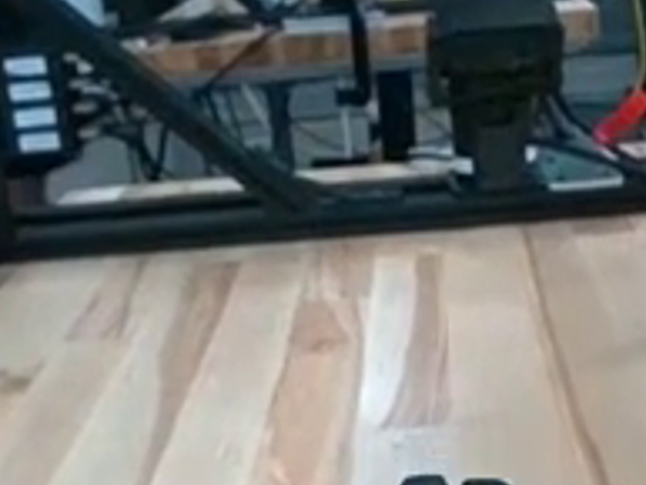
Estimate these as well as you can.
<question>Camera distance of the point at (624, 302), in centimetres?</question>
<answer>approximately 58.9 centimetres</answer>
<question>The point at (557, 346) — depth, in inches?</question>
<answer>approximately 21.4 inches</answer>
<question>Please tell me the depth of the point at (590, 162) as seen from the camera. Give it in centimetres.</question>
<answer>approximately 75.5 centimetres</answer>
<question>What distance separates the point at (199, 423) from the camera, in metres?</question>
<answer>approximately 0.511 metres</answer>
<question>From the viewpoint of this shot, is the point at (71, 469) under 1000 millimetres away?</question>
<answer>yes</answer>
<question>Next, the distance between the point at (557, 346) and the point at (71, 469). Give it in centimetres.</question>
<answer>approximately 24.2 centimetres</answer>
